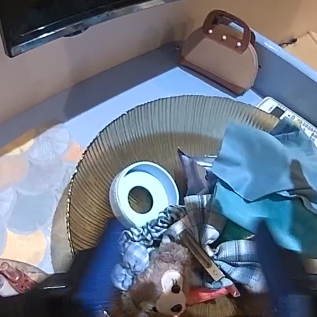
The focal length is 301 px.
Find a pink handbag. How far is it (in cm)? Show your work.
Pixel: (222, 55)
Opposite edges: (193, 31), (258, 69)
Span in pixels = √((258 − 193)² + (69 − 31)²) = 75 px
True span ≈ 10.8 cm
Depth = focal length × true span ÷ span in pixels = 301 × 10.8 ÷ 75 = 43.3 cm
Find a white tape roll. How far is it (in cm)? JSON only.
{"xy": [144, 194], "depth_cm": 29.4}
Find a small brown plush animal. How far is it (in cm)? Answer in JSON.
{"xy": [164, 280], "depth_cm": 19.2}
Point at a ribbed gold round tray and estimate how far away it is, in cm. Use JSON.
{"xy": [134, 128], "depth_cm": 29.1}
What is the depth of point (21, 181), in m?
0.290
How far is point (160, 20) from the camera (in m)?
0.431
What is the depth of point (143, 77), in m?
0.425
